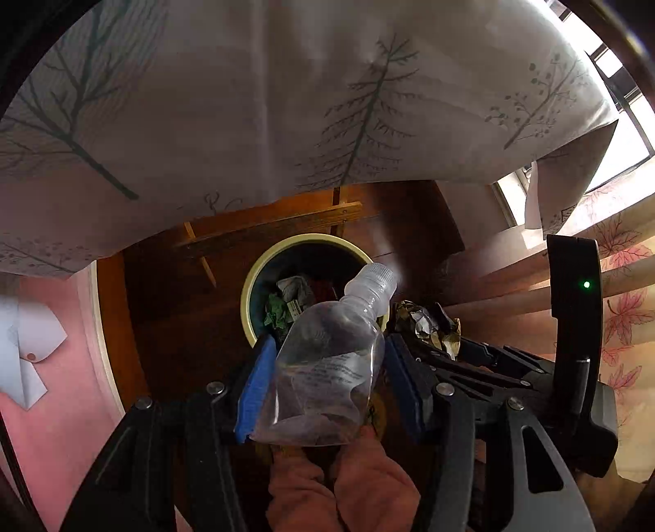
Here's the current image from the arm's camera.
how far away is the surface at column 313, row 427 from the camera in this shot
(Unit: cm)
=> Roughly 9.9 cm from the viewpoint.
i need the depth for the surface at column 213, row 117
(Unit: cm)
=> 6.5 cm from the camera.
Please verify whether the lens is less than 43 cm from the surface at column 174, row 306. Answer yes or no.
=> No
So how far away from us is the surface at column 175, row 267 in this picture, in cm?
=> Roughly 60.7 cm.
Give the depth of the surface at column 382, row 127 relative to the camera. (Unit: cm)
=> 9.3 cm from the camera.
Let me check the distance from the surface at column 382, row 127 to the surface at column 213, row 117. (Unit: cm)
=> It's about 6.8 cm.
